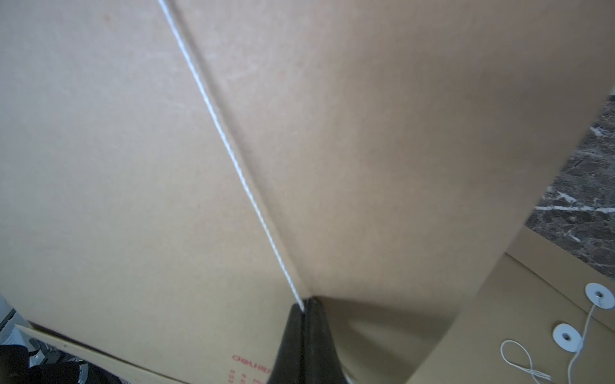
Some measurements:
Input: Is the spot at pixel (72, 279) further back in the scene than the spot at pixel (111, 118)? True or false?
Output: true
Input: What's the extra depth of the spot at pixel (178, 348) beyond the spot at pixel (487, 236)? (Unit: cm) Leave out the unit.
Output: 5.9
Input: Which is farther from the spot the photo was taken from, the spot at pixel (92, 269) or the spot at pixel (97, 121)?
Output: spot at pixel (92, 269)
Input: how far apart the spot at pixel (487, 236) and the spot at pixel (72, 279)
(Unit: cm) Leave out the unit.
Output: 18.9
